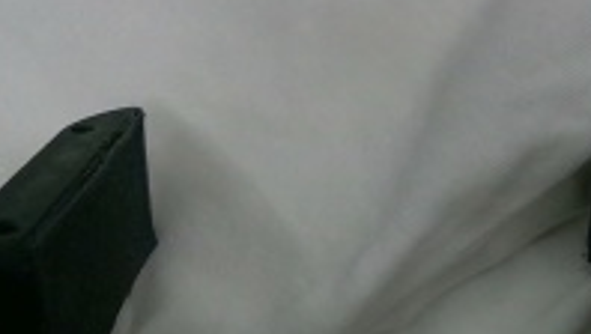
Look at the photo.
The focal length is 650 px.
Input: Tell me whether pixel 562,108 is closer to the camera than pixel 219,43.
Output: Yes.
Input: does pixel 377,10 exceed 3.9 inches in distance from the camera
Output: Yes.
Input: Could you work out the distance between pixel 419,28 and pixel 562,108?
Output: 1.5 inches.
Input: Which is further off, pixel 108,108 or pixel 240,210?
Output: Pixel 108,108.
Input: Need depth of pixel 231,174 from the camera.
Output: 4.7 inches.
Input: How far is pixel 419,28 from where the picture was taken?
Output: 5.1 inches.
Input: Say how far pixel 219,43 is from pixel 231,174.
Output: 1.4 inches.
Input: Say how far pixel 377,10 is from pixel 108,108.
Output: 2.4 inches.
